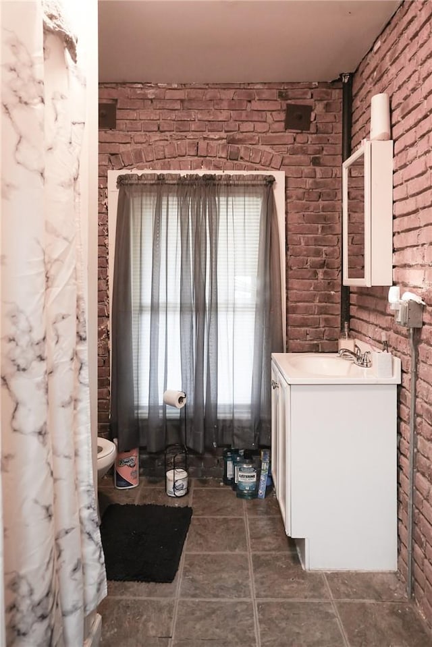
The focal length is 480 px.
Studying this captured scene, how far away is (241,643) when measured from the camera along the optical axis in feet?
6.25

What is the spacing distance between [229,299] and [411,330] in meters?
1.49

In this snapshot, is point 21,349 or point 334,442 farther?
point 334,442

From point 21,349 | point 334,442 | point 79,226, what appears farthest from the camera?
point 334,442

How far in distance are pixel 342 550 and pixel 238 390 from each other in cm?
132

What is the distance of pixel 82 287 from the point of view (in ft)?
5.06

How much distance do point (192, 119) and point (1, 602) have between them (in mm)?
3129

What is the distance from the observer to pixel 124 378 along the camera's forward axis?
3.36 m

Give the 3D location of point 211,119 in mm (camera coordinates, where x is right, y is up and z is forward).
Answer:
(-31, 1440, 3408)

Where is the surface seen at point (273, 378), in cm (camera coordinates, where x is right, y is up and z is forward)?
(36, -35, 304)

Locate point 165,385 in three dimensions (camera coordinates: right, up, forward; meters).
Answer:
(-0.35, -0.44, 3.38)

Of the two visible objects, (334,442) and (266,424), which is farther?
(266,424)

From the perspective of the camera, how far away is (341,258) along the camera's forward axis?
3.43 m

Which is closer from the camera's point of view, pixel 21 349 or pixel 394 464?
pixel 21 349

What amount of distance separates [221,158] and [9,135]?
8.04 feet

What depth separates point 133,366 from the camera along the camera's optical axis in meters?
3.40

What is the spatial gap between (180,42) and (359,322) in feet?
6.58

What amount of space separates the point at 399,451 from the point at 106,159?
267 cm

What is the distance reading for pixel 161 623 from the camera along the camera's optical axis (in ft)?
6.63

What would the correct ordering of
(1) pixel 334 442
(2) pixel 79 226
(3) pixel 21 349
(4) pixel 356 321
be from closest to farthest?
(3) pixel 21 349
(2) pixel 79 226
(1) pixel 334 442
(4) pixel 356 321

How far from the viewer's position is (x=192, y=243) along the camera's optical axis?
335 cm

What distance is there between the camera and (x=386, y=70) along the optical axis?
2596 mm

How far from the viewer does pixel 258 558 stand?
2.49m
